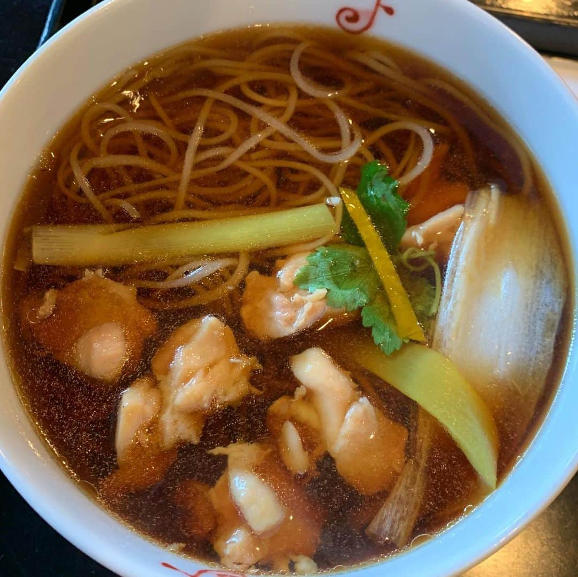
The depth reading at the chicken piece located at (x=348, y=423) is 9.1 inches.
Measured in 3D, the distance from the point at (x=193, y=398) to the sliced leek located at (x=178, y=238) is 1.8 inches.
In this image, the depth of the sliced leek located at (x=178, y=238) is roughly 9.8 inches.
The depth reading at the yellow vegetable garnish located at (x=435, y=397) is 9.2 inches.
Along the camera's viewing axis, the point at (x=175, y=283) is 9.7 inches out.
